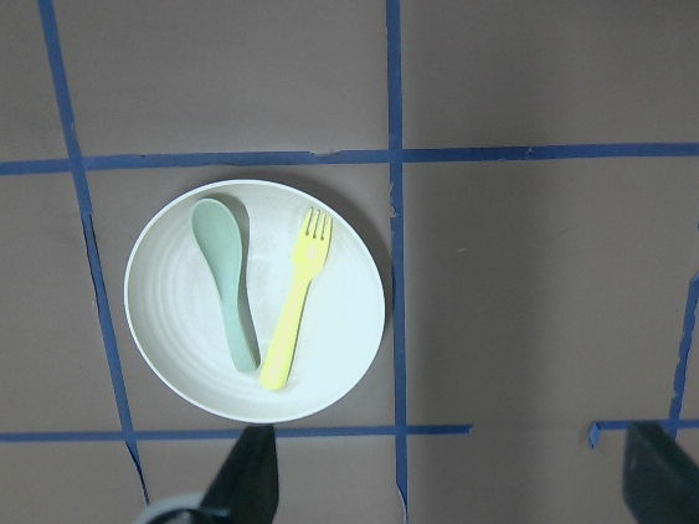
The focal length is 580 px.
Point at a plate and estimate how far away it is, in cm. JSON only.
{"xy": [171, 304], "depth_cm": 46.7}
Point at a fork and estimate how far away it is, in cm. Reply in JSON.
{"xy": [311, 253], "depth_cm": 44.8}
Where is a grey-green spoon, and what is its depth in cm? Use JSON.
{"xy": [216, 232], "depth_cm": 44.8}
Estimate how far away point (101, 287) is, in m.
0.466
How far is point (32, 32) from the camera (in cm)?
40.4
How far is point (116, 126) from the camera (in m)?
0.425
